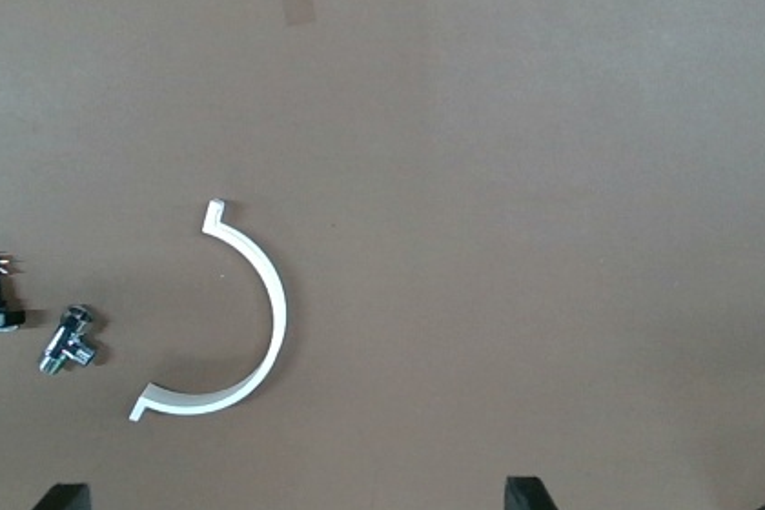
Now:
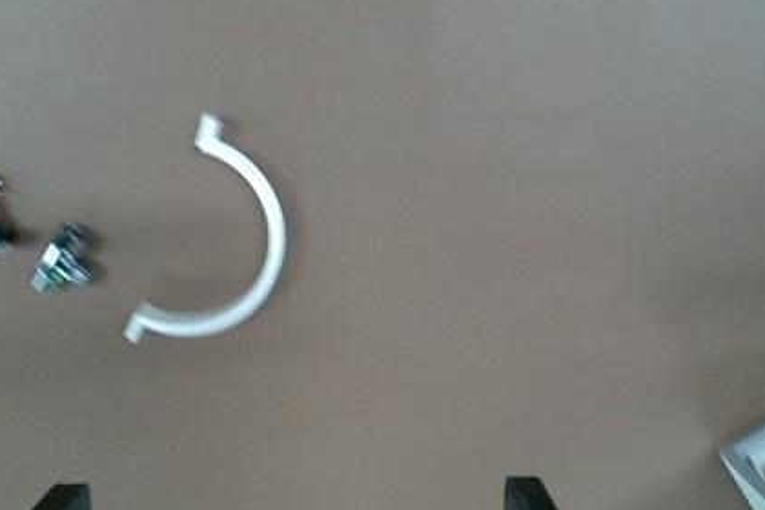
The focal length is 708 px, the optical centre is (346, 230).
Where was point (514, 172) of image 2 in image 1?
[513, 251]
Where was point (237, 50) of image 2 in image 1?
[241, 136]
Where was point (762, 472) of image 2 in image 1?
out of view
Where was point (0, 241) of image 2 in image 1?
[8, 321]
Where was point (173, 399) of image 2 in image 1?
[176, 480]
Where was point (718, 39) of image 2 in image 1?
[707, 121]
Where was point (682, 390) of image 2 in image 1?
[689, 469]
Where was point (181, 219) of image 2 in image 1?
[185, 299]
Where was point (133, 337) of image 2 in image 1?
[137, 417]
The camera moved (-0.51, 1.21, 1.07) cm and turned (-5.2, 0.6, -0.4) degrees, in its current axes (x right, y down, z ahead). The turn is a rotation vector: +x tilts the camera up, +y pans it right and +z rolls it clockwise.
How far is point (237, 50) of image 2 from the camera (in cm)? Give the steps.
In image 1: (241, 136)
Lens distortion: small
Without the rotation = (241, 136) rotated by (5.2, -0.6, 0.4) degrees = (233, 69)
Shift in y = 69 − 50 = 19 px
Pixels from centre = 69 − 230 = -161 px
Depth = (focal length × move down − pixels from centre × move ahead) ÷ shift = (708 × 1.21 − (-161) × 1.07) ÷ 19 = (856.68 − (-172.27)) ÷ 19 = 1028.95 ÷ 19 = 54.2 cm
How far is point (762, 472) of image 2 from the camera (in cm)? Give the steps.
In image 1: out of view, so can't triangulate
Depth ≈ 56.6 cm
